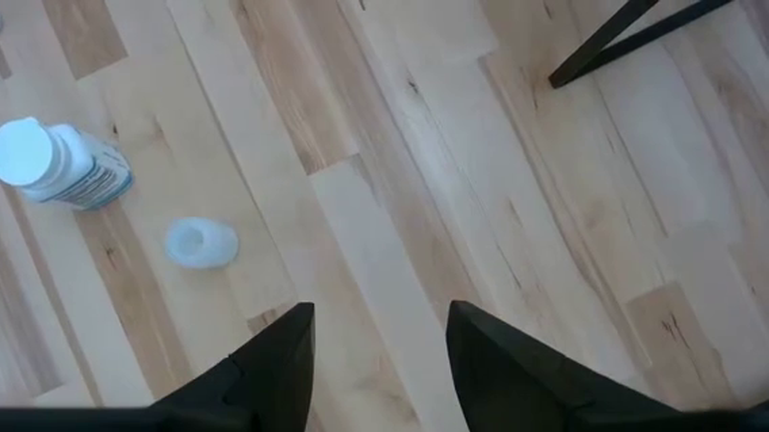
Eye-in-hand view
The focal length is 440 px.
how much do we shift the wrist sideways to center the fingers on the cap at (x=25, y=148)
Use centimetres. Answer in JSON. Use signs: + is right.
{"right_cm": -19.8}
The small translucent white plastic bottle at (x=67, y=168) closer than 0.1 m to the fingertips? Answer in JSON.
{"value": false}
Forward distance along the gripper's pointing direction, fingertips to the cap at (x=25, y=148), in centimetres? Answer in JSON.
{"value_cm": 16.7}
